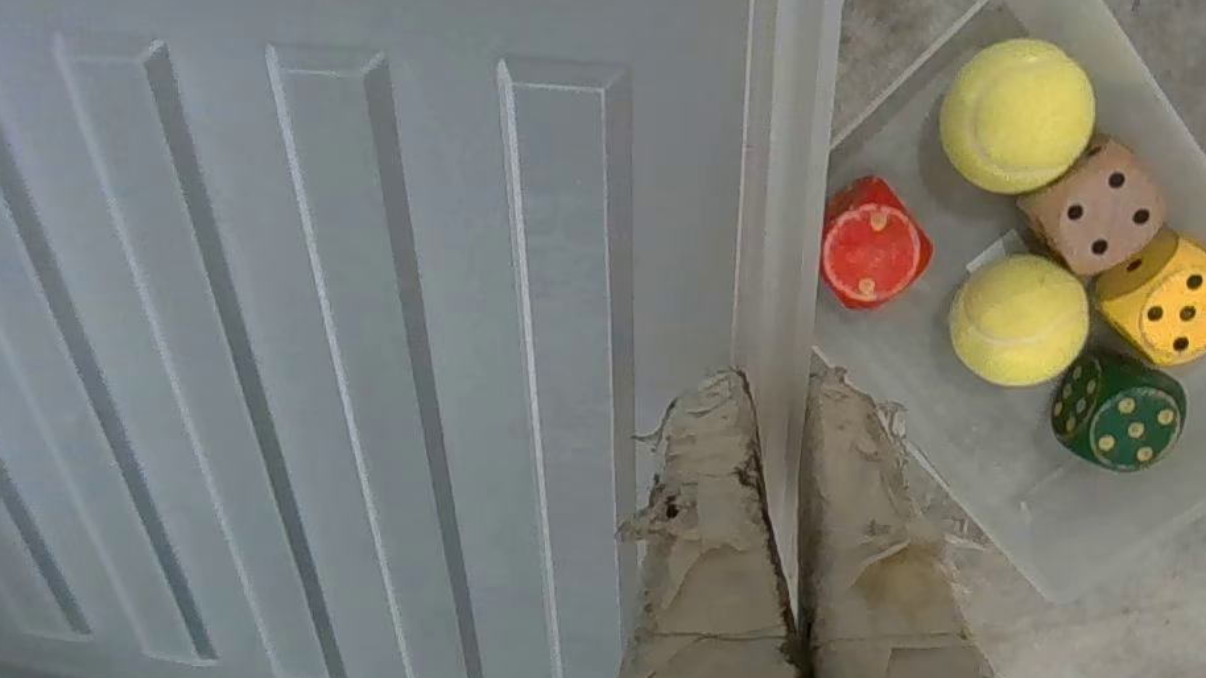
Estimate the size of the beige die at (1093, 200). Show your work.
Actual size ≈ 5.1 cm
Opposite edges: (1071, 170), (1134, 256)
Size in the image = √((1134 - 1071)² + (256 - 170)²) = 107 px
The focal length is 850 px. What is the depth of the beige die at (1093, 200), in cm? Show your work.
Depth = focal length · actual size / size in the image = 850 · 5.1 / 107 = 40.5 cm
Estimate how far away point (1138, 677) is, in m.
0.559
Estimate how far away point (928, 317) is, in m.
0.458
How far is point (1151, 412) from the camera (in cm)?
42.6
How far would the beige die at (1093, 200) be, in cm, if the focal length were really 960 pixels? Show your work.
Depth = focal length · actual size / size in the image = 960 · 5.1 / 107 = 45.8 cm
